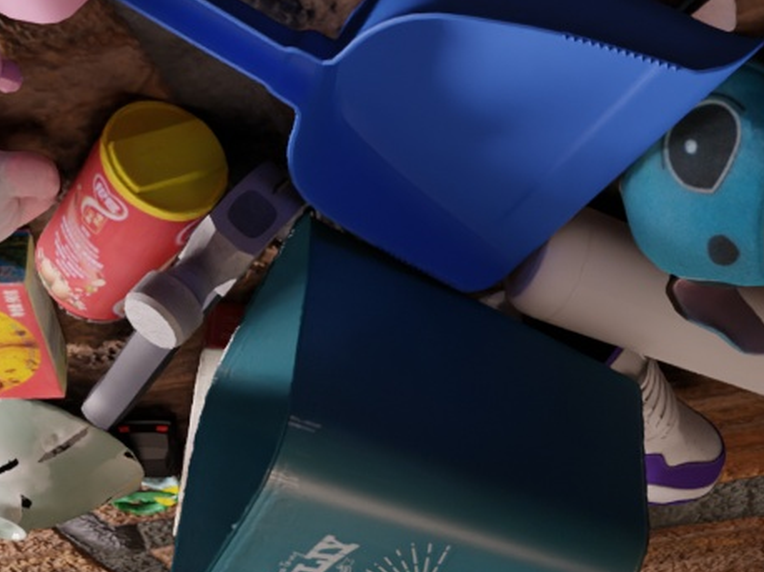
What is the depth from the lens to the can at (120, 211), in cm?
80.8
